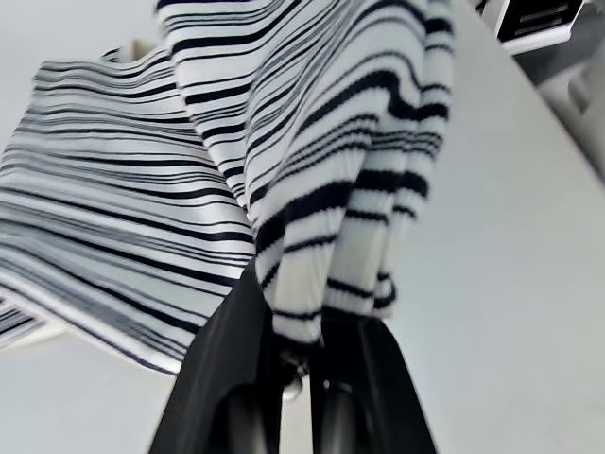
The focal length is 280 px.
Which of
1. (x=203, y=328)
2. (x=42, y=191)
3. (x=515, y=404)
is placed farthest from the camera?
(x=42, y=191)

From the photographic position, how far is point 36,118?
0.681 feet

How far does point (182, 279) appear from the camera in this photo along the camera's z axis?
14.0cm

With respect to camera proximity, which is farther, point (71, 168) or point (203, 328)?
point (71, 168)

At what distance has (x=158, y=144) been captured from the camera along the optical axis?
17.6 centimetres

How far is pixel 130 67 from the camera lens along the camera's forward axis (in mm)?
208

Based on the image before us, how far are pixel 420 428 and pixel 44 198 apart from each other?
0.739 feet

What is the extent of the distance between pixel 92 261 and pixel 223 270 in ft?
0.256

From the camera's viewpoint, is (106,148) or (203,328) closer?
(203,328)

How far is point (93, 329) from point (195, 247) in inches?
2.48

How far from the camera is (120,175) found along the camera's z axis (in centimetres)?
17.3

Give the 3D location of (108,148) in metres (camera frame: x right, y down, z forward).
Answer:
(-0.125, -0.061, 0.183)

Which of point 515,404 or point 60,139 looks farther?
point 60,139

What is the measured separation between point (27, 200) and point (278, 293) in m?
0.204

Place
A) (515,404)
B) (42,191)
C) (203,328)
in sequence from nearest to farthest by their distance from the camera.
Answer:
1. (203,328)
2. (515,404)
3. (42,191)

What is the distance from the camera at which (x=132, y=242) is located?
0.155m

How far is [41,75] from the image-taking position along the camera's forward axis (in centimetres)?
22.2

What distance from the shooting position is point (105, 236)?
0.522 feet

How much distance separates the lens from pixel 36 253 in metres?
0.161

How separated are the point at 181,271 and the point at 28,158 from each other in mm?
150

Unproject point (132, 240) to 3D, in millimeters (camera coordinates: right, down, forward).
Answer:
(-93, -2, 155)

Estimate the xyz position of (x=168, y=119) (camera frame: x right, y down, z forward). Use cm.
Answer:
(-8.6, -7.9, 18.2)

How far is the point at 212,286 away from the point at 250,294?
0.261 ft
